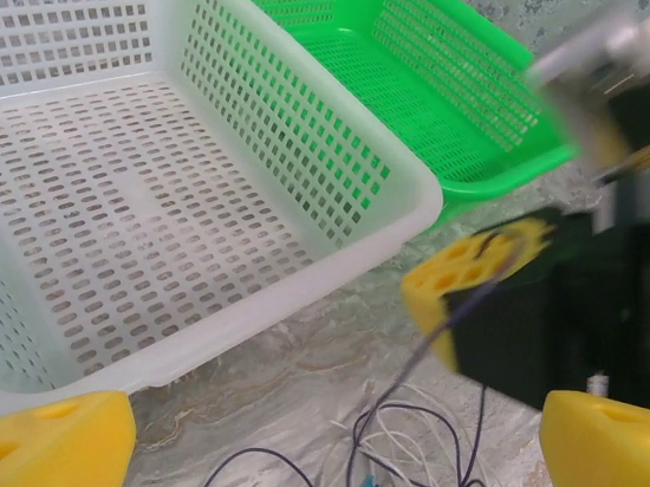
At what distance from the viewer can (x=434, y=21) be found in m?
0.521

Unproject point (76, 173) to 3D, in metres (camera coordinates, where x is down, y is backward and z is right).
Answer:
(-0.053, -0.352, -0.189)

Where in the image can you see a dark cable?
(418,349)

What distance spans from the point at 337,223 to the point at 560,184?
0.306 metres

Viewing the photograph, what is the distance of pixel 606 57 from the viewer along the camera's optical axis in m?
0.109

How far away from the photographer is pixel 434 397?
315 mm

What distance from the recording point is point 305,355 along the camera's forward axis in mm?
311

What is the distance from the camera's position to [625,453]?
0.068m

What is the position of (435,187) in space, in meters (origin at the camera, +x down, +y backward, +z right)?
(-0.034, -0.285, 0.068)

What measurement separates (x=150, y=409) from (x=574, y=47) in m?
0.266

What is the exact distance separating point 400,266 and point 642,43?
0.929ft

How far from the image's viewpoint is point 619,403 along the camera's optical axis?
82mm

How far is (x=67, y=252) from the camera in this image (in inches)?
12.23

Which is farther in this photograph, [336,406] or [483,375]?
[336,406]

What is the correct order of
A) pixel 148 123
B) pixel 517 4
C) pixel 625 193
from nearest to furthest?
pixel 625 193 → pixel 148 123 → pixel 517 4

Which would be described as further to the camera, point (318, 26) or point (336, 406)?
point (318, 26)

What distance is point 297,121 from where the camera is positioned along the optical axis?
0.352 meters

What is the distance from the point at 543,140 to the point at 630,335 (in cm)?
37.4
